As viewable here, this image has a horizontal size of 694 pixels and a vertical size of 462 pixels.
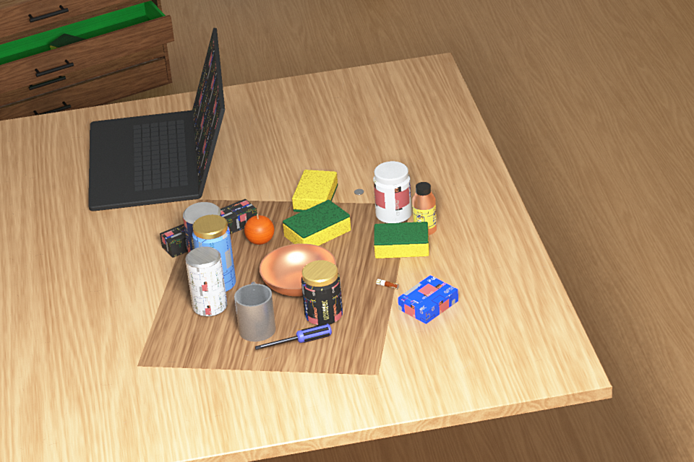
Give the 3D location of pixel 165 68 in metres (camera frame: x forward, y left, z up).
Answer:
(5.266, 0.531, 0.478)

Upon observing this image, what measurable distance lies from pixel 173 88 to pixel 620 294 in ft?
5.30

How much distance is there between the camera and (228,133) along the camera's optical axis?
12.864ft

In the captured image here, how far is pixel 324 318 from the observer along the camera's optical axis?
10.906 ft

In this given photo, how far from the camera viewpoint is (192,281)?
3.34 m

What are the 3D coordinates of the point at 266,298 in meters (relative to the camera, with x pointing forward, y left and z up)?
(3.331, 0.150, -0.125)

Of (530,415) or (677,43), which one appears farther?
(677,43)

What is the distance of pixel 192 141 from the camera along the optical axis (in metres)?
3.88

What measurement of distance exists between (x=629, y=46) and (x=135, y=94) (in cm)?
146.4

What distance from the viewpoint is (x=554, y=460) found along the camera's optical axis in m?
3.88

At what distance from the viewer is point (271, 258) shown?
136.64 inches

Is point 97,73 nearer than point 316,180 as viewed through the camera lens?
No

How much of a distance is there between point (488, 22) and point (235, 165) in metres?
1.87

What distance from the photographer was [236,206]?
11.880 ft

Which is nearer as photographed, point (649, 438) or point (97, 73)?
point (649, 438)

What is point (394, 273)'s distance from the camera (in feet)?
11.35

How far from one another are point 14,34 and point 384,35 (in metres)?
1.15
